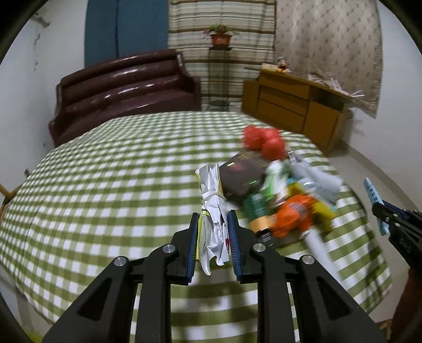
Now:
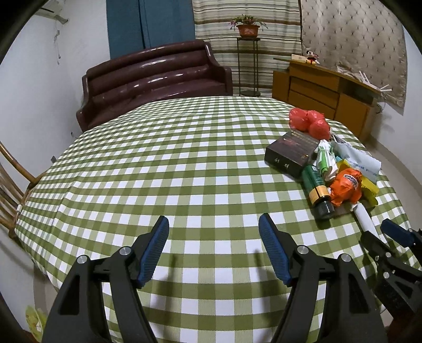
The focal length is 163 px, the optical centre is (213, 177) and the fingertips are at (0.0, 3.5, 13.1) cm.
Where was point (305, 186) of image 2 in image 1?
[249, 215]
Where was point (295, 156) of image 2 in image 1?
[239, 182]
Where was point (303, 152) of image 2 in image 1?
[251, 177]
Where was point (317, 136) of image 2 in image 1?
[271, 155]
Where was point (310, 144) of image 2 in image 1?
[258, 167]
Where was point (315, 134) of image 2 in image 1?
[269, 153]
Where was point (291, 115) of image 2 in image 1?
[246, 133]
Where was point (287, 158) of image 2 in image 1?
[230, 185]
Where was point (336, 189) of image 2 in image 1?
[280, 219]
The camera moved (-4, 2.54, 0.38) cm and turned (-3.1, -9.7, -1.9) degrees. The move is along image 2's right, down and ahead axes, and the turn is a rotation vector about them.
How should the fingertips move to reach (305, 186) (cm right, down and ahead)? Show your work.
In image 1: (249, 215)
Lens distortion: too large to triangulate
Estimated depth: about 17.0 cm
Right of the camera: about 10.9 cm
Down from the camera: about 1.1 cm
From the fingertips = (right, down, depth) - fingertips = (10.9, 1.1, 17.0) - (0.0, 3.5, 13.1) = (10.9, -2.4, 3.9) cm
Would the fingertips close on that exact spot? no
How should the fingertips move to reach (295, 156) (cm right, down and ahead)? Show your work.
In image 1: (239, 182)
Lens distortion: too large to triangulate
Estimated depth: about 18.8 cm
Right of the camera: about 10.5 cm
Down from the camera: about -2.7 cm
From the fingertips = (right, down, depth) - fingertips = (10.5, -2.7, 18.8) - (0.0, 3.5, 13.1) = (10.5, -6.2, 5.7) cm
Would the fingertips close on that exact spot? no
